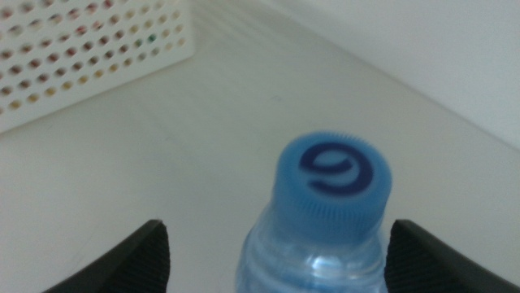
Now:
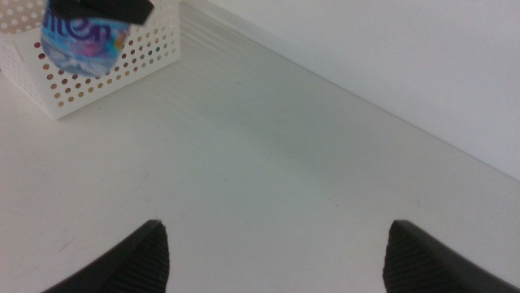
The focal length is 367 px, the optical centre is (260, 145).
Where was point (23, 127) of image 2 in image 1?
out of view
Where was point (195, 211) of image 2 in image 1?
out of view
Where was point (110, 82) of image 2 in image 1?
[77, 83]
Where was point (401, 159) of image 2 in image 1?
out of view
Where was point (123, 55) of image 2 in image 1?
[99, 41]
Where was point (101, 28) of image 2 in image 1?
moved
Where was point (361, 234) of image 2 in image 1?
out of view
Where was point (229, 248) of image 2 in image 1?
out of view
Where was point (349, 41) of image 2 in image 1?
[507, 31]
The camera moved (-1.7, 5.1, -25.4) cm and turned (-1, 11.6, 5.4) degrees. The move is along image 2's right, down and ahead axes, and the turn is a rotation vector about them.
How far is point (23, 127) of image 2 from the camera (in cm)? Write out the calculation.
Match in image 1: out of view, so can't triangulate
Depth by eye ≈ 52.8 cm
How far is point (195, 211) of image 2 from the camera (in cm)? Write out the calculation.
Match in image 1: out of view, so can't triangulate
Depth by eye ≈ 45.1 cm
